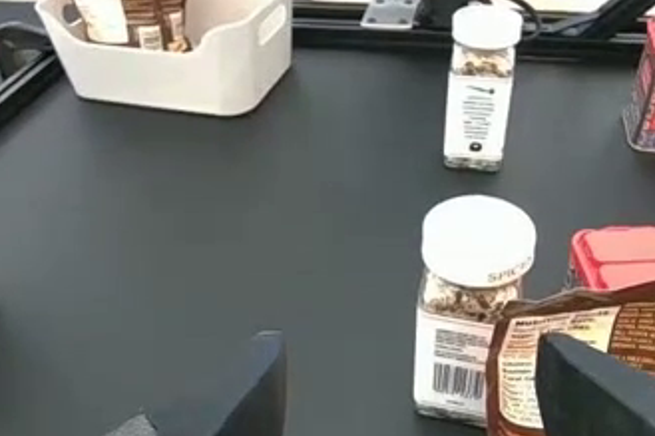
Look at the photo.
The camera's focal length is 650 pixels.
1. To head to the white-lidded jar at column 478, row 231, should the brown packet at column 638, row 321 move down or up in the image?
up
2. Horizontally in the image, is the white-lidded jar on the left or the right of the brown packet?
left
